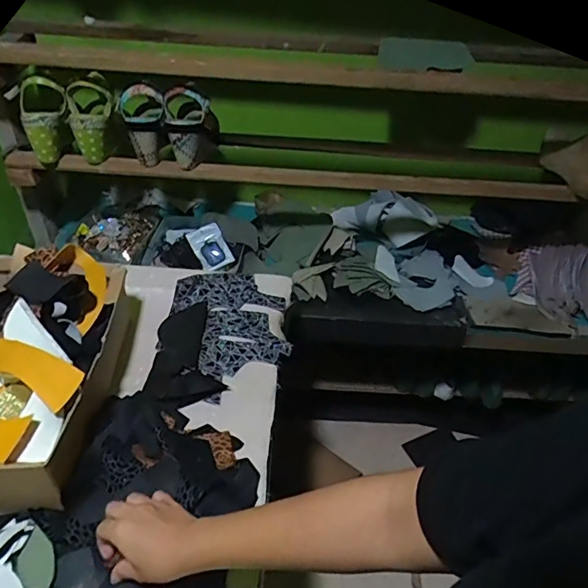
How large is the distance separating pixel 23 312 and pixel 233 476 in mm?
328

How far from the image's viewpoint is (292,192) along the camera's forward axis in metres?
1.175

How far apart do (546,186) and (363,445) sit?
88.7 cm

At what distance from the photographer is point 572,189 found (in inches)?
33.63

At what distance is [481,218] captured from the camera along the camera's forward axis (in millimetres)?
1188

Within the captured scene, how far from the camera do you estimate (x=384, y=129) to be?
1101mm

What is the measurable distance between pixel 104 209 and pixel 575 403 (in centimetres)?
131.5

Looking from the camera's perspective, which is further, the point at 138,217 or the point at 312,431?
the point at 312,431

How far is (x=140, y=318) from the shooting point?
0.771m

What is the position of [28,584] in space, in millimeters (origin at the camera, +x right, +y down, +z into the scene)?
(-261, 285, 482)

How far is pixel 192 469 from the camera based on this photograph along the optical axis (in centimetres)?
59.0

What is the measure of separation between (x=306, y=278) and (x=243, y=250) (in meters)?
0.143

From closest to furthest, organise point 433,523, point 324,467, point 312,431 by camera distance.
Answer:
point 433,523 < point 324,467 < point 312,431

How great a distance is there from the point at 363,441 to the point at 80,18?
1.247 meters

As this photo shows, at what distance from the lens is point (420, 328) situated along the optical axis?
980mm

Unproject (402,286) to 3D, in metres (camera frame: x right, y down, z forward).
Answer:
(0.230, -0.017, 1.042)

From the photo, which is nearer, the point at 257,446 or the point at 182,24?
the point at 257,446

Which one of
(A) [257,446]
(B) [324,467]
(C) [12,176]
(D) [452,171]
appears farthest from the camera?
(B) [324,467]

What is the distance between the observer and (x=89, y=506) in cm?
54.5

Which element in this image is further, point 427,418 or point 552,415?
point 427,418

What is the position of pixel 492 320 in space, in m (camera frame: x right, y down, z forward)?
(0.398, 0.053, 0.987)

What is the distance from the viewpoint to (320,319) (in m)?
0.984

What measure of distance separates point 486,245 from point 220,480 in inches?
34.14
